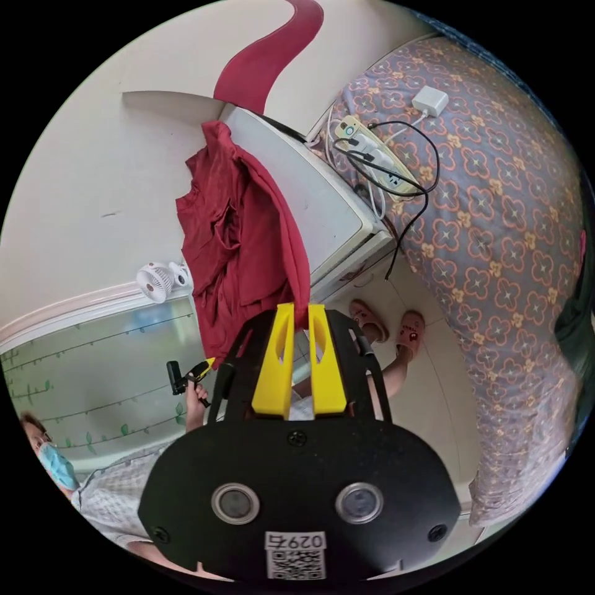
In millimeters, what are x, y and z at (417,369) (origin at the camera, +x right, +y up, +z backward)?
(766, -432, -893)

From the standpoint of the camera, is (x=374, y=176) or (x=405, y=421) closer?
(x=374, y=176)

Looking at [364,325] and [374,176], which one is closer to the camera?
[374,176]

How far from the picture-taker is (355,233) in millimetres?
185

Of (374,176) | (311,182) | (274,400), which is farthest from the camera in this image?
(374,176)

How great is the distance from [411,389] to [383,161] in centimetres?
125.2

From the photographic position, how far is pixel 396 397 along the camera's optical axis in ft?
3.294

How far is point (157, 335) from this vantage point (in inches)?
32.43

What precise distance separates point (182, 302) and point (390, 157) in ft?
4.073

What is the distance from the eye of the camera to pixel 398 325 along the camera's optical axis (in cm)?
94.8

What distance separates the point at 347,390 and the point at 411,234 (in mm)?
432

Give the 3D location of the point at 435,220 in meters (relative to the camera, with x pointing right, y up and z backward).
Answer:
(0.306, 0.178, -0.284)

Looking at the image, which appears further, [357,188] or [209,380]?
[209,380]

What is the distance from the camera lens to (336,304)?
113.2 centimetres

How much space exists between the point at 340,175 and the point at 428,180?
25.9cm

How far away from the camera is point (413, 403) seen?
923mm

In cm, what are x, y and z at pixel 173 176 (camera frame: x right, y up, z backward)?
(-46.8, 47.5, -45.2)

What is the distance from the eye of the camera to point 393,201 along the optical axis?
1.134 feet

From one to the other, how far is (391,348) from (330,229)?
41.49 inches

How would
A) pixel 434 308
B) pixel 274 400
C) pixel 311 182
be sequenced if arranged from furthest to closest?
pixel 434 308 → pixel 311 182 → pixel 274 400

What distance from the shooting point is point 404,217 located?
0.343 metres

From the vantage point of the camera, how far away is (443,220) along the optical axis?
0.270 m

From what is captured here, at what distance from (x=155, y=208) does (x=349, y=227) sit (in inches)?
31.28
